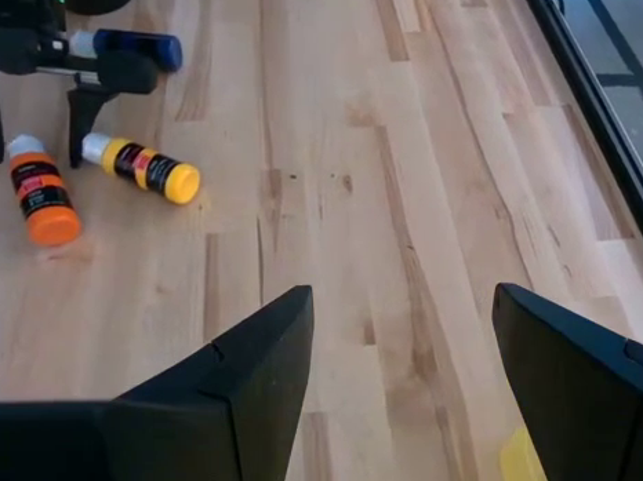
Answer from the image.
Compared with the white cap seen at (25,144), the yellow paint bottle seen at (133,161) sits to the right in the photo.
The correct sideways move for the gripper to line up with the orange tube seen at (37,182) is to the left.
